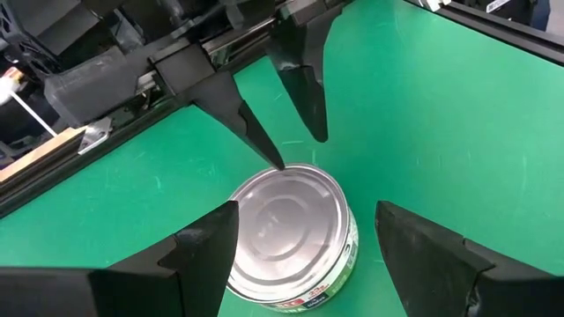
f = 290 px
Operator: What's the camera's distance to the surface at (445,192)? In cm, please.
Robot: ~17.2 centimetres.
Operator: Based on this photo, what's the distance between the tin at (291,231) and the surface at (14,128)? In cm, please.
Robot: ~293.7 centimetres.
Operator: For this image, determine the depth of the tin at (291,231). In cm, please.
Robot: ~15.9 centimetres.
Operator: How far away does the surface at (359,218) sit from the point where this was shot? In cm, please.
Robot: ~18.5 centimetres.
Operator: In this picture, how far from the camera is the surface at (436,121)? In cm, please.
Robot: ~20.5 centimetres.
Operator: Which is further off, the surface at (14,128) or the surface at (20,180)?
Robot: The surface at (14,128).
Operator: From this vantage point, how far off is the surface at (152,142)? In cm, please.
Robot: ~35.9 centimetres.
